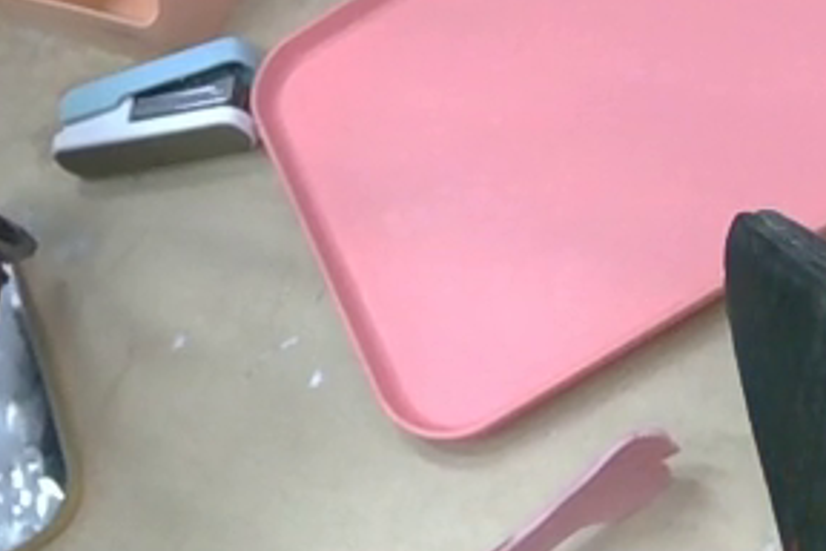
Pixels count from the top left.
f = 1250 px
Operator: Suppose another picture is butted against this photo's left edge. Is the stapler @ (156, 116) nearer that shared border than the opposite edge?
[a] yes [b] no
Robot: a
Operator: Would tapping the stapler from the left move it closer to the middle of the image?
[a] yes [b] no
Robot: a
